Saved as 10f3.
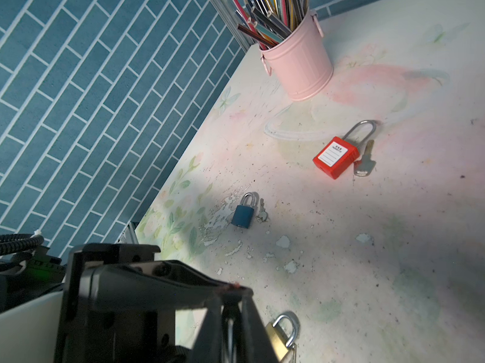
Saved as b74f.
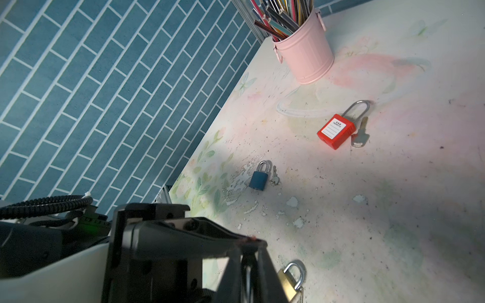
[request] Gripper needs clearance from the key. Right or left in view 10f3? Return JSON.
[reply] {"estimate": "left"}
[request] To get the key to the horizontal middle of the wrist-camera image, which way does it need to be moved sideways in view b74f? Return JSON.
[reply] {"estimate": "left"}
